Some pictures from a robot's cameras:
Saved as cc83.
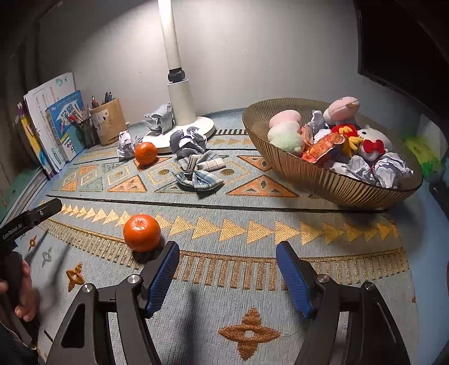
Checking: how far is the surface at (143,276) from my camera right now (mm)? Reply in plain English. The distance between the lens and the surface at (143,276) is 73 millimetres.
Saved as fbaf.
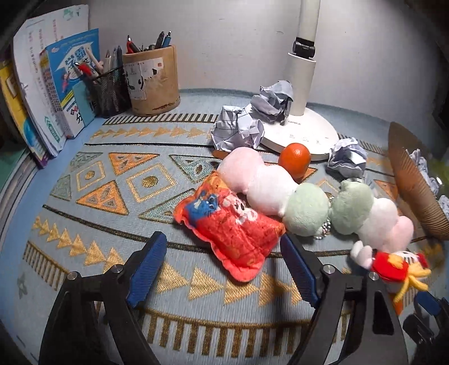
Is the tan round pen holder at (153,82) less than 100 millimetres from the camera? No.
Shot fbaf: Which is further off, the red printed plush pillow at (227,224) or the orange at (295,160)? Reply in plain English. When the red printed plush pillow at (227,224) and the orange at (295,160) are compared by camera distance, the farther is the orange.
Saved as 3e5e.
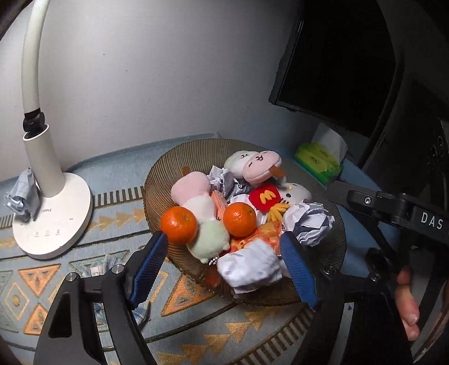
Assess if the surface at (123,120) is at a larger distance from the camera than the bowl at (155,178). Yes.
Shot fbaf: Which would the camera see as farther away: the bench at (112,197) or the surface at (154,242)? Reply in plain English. Checking the bench at (112,197) against the surface at (154,242), the farther from the camera turns out to be the bench at (112,197).
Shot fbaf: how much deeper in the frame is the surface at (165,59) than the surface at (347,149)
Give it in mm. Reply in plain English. The surface at (165,59) sits deeper in the scene than the surface at (347,149), by 39 millimetres.
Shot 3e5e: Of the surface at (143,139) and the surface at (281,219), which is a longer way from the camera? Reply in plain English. Of the surface at (143,139) and the surface at (281,219), the one farther from the camera is the surface at (143,139).
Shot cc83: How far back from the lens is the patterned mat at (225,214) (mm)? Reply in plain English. From the look of it, the patterned mat at (225,214) is 189 millimetres from the camera.
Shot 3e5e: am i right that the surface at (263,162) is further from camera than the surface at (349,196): Yes.
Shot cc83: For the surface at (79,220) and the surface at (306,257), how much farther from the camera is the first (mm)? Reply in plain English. The depth of the surface at (79,220) exceeds that of the surface at (306,257) by 58 millimetres.
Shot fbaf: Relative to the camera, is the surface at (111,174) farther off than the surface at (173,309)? Yes.
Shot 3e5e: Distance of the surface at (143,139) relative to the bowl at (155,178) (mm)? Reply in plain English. Measured point to point, the bowl at (155,178) and the surface at (143,139) are 148 millimetres apart.
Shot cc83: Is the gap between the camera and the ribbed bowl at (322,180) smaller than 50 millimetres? No.
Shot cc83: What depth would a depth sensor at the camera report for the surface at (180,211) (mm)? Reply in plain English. The camera is separated from the surface at (180,211) by 197 millimetres.
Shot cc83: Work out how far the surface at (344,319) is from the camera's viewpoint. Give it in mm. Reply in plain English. In camera coordinates, the surface at (344,319) has a depth of 92 millimetres.
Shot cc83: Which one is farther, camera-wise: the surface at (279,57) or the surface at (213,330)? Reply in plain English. When the surface at (279,57) and the surface at (213,330) are compared by camera distance, the farther is the surface at (279,57).
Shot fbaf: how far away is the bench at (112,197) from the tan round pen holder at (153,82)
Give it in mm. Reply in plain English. Straight-line distance, the tan round pen holder at (153,82) to the bench at (112,197): 191 millimetres.
